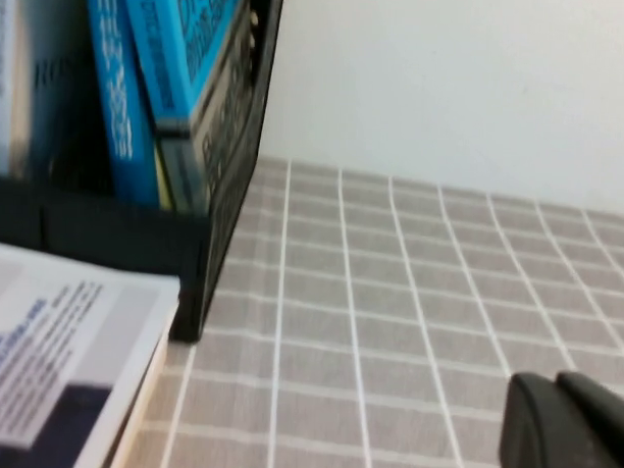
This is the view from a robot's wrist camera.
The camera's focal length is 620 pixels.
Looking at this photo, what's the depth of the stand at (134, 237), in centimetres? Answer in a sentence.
The stand at (134, 237) appears at a camera distance of 32.2 cm.
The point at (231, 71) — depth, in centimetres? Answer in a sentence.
The point at (231, 71) sits 43.0 cm from the camera.
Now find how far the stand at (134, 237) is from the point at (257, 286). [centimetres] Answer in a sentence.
The straight-line distance between the point at (257, 286) and the stand at (134, 237) is 12.5 cm.
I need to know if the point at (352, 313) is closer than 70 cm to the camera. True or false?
true
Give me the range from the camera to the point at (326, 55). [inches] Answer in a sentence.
From the viewpoint of this photo, the point at (326, 55) is 22.2 in away.
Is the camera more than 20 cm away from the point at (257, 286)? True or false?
true
